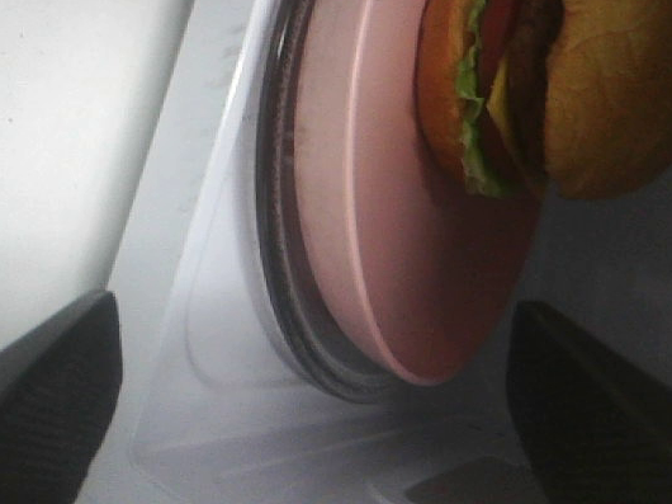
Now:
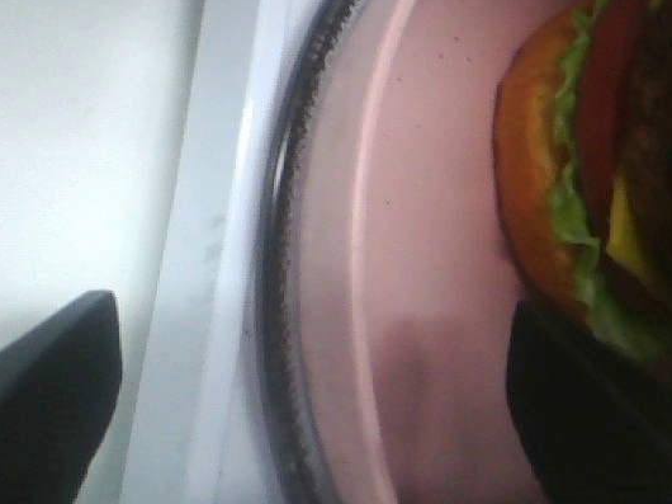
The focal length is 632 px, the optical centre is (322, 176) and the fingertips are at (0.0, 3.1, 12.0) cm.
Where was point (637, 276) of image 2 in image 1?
[500, 130]
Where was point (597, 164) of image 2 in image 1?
[492, 48]
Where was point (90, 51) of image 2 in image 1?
out of view
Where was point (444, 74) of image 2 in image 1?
out of view
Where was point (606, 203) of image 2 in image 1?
[492, 77]
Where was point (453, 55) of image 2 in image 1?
out of view
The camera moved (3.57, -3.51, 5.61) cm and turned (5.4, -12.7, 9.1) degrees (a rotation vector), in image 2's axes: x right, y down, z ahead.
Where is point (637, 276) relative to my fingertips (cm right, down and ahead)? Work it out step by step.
In image 1: (500, 130)
Lens distortion: small
With the camera's turn undone = (500, 130) rotated by (-5.4, 12.7, -9.1) degrees = (656, 146)
Shift in y = 146 - 276 = -130 px
Pixels from centre = 146 - 176 = -30 px
Depth = (focal length * move down - pixels from centre * move ahead) / shift = (632 * (-3.51) - (-30) * 5.61) / (-130) = (-2218.32 - (-168.3)) / (-130) = -2050.02 / (-130) = 15.8 cm
Right of the camera = (x - centre x) * depth / focal length = (637 - 322) * 15.8 / 632 = 7.9 cm
Down from the camera = (y - centre y) * depth / focal length = (276 - 176) * 15.8 / 632 = 2.5 cm
Offset = (right, down, depth) - fingertips = (7.9, 2.5, 15.8) - (0.0, 3.1, 12.0) = (7.9, -0.6, 3.8) cm
If I closed now, would that point be between the fingertips? no
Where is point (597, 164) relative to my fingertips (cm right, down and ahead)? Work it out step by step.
In image 1: (492, 48)
Lens distortion: small
With the camera's turn undone = (492, 48) rotated by (-5.4, 12.7, -9.1) degrees = (629, 62)
Shift in y = 62 - 164 = -102 px
Pixels from centre = 62 - 176 = -114 px
Depth = (focal length * move down - pixels from centre * move ahead) / shift = (632 * (-3.51) - (-114) * 5.61) / (-102) = (-2218.32 - (-639.54)) / (-102) = -1578.78 / (-102) = 15.5 cm
Right of the camera = (x - centre x) * depth / focal length = (597 - 322) * 15.5 / 632 = 6.7 cm
Down from the camera = (y - centre y) * depth / focal length = (164 - 176) * 15.5 / 632 = -0.3 cm
Offset = (right, down, depth) - fingertips = (6.7, -0.3, 15.5) - (0.0, 3.1, 12.0) = (6.7, -3.4, 3.5) cm
If I closed now, would that point be between the fingertips? no
